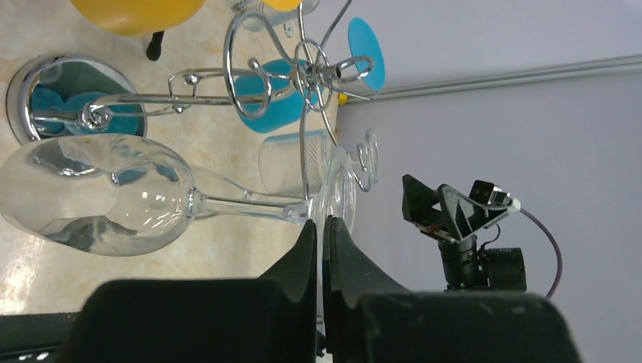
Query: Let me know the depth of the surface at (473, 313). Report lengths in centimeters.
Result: 3.2
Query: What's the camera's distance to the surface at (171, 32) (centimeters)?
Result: 51.2
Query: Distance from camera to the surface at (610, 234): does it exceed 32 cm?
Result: Yes
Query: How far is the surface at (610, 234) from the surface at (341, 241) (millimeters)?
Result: 919
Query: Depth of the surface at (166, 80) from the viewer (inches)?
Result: 19.8
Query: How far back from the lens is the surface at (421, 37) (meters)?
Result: 0.855
